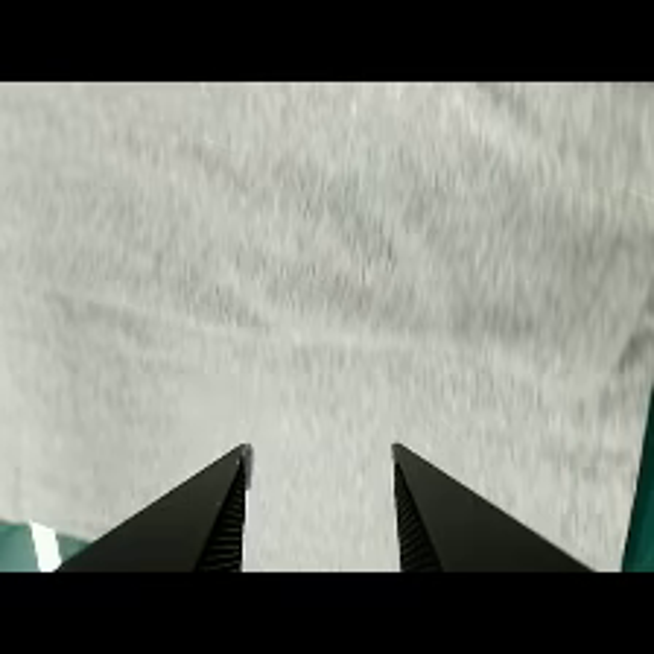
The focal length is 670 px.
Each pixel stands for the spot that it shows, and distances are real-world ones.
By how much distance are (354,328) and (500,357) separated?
59mm

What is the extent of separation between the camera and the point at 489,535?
0.113 meters

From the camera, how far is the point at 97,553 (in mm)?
111

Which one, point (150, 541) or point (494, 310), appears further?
point (494, 310)

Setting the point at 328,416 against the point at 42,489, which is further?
the point at 42,489

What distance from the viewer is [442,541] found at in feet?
0.392

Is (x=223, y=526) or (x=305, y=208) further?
(x=305, y=208)

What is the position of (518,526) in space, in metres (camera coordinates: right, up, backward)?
(0.041, -0.029, -0.117)

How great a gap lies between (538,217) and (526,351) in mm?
50

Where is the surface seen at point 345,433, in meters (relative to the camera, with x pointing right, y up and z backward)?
(0.028, -0.031, -0.298)

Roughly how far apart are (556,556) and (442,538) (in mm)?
20

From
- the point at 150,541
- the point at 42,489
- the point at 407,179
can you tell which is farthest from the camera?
the point at 42,489

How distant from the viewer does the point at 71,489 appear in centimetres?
39.8

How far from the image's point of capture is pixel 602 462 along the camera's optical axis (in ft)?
0.829

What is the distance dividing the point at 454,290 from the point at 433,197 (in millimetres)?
36

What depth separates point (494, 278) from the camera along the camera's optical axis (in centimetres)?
24.4

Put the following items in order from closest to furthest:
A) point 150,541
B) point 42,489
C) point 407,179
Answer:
point 150,541, point 407,179, point 42,489

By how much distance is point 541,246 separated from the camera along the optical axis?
23.3 centimetres

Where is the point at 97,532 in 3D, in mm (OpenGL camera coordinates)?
(-112, -102, -403)

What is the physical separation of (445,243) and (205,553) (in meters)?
0.162

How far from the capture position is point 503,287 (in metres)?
0.244

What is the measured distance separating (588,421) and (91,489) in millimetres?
271

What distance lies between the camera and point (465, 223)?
24.1cm
